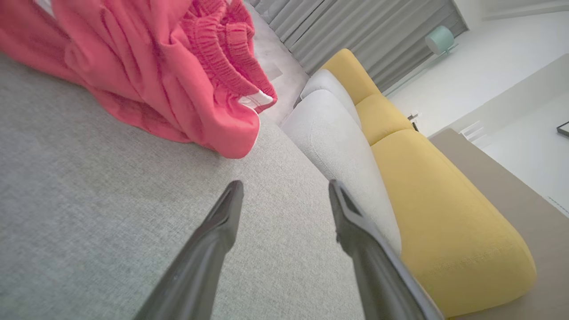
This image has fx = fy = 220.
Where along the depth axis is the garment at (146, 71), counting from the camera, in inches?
The camera is 5.5 inches from the garment at (146, 71).
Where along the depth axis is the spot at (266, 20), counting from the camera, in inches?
The camera is 124.5 inches from the spot at (266, 20).
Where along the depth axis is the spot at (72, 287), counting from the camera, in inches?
The camera is 4.1 inches from the spot at (72, 287).
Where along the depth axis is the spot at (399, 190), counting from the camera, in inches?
The camera is 43.2 inches from the spot at (399, 190).
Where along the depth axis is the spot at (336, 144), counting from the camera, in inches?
The camera is 29.4 inches from the spot at (336, 144).
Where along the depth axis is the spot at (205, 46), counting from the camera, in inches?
The camera is 6.0 inches from the spot at (205, 46).
